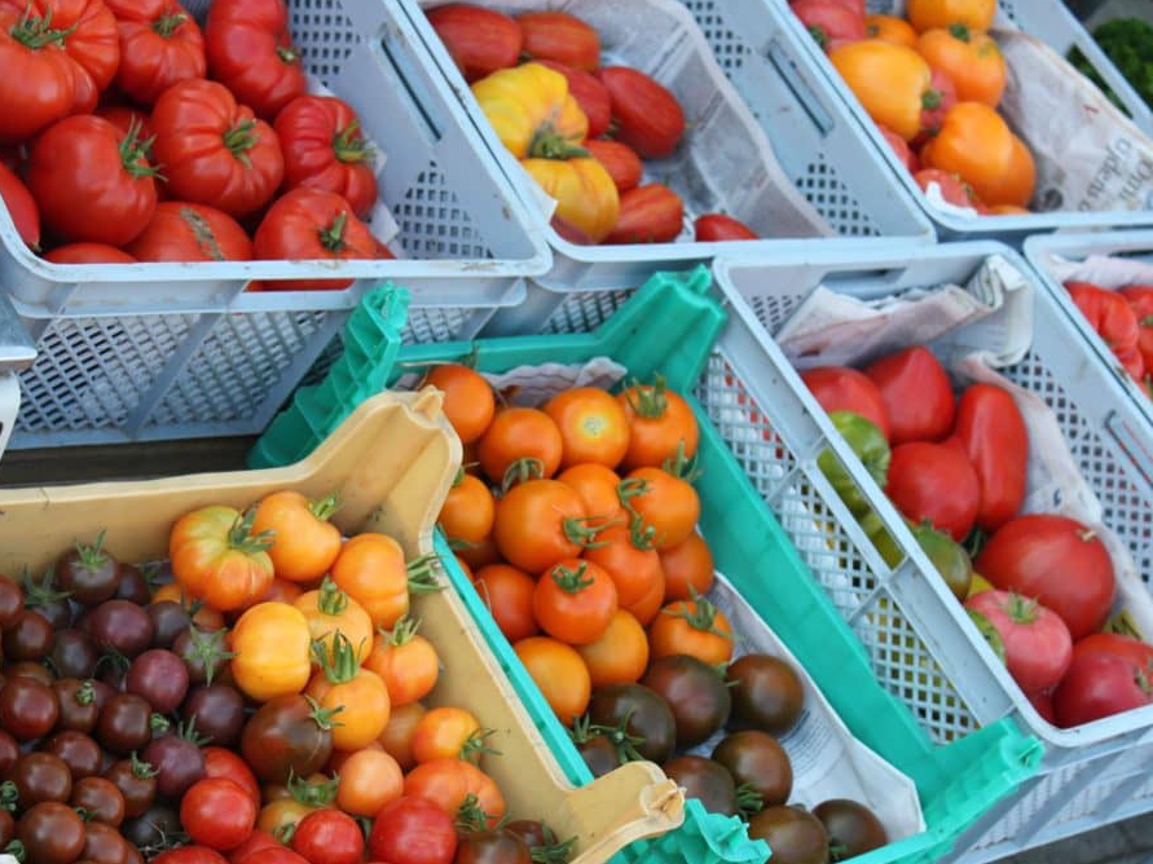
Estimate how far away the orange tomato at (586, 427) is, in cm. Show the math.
Opposite edges: (545, 412), (626, 412)
Real span ≈ 12.7 cm
Span in pixels = 626 - 545 = 81 px
Focal length ≈ 1540 px
Depth = focal length × real span / span in pixels = 1540 × 12.7 / 81 = 241.5 cm
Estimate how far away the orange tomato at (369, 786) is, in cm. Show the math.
Opposite edges: (369, 747), (369, 817)
Real span ≈ 8.2 cm
Span in pixels = 817 - 747 = 70 px
Depth = focal length × real span / span in pixels = 1540 × 8.2 / 70 = 180.4 cm
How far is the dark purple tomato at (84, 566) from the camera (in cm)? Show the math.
Opposite edges: (61, 589), (115, 558)
Real span ≈ 7.4 cm
Span in pixels = √((115 - 61)² + (589 - 558)²) = 62 px
Depth = focal length × real span / span in pixels = 1540 × 7.4 / 62 = 183.8 cm
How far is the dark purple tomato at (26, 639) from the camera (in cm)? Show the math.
Opposite edges: (28, 609), (28, 661)
Real span ≈ 5.7 cm
Span in pixels = 661 - 609 = 52 px
Depth = focal length × real span / span in pixels = 1540 × 5.7 / 52 = 168.8 cm
